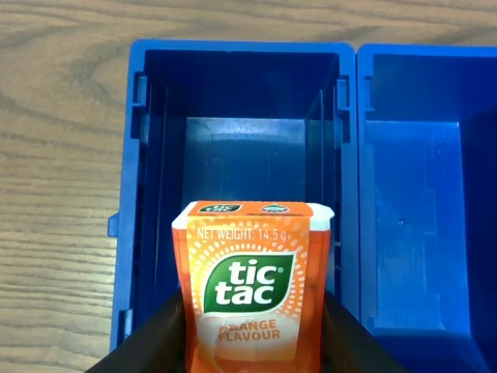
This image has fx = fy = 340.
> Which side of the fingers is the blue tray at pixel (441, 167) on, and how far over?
4.6in to the right
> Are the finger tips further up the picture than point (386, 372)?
yes
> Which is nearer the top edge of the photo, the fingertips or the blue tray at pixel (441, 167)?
the blue tray at pixel (441, 167)
